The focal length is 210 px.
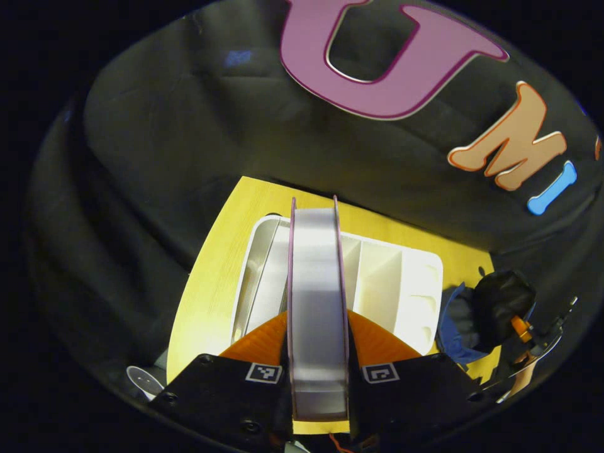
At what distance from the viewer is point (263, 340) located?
3.77 inches

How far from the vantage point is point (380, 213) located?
24.39 inches

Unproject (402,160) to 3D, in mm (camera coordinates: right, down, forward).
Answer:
(212, -163, 369)

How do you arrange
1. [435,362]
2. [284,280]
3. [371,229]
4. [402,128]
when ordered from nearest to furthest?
[435,362]
[284,280]
[402,128]
[371,229]

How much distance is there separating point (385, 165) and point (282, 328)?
41.7 cm

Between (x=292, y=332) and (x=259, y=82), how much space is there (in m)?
0.41

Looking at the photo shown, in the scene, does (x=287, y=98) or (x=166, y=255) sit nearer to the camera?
(x=287, y=98)

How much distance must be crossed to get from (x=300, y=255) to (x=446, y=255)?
27.83 inches

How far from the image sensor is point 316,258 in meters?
0.13

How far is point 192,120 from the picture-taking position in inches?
12.99

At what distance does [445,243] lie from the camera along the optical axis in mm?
625

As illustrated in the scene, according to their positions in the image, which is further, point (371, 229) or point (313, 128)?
point (371, 229)

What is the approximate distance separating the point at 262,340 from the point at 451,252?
778mm

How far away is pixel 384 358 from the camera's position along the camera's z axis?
0.07m

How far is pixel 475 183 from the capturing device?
346 millimetres

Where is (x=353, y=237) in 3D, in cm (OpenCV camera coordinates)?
(8.3, 2.0, 31.7)

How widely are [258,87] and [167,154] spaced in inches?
10.34

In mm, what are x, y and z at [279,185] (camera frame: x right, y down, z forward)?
(-68, -137, 588)

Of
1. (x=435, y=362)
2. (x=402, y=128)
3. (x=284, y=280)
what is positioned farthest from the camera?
(x=402, y=128)

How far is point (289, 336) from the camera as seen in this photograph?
0.10 metres

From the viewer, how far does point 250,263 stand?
274mm
